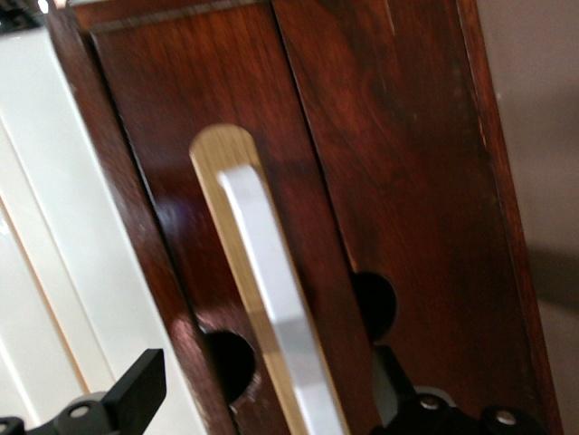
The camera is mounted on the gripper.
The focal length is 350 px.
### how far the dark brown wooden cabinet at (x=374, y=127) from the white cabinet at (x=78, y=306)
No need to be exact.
163 millimetres

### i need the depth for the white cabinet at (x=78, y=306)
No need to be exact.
154 millimetres

